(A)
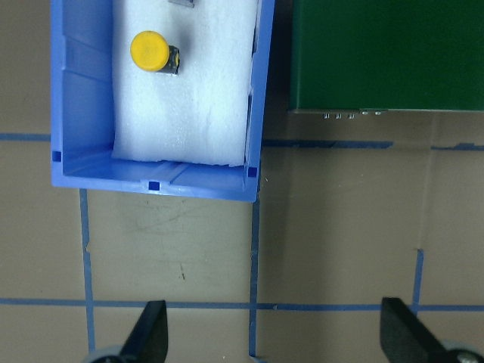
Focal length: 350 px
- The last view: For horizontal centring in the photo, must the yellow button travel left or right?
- right
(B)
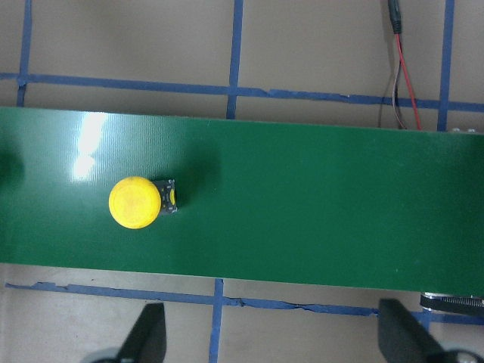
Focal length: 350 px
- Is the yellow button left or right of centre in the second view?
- left
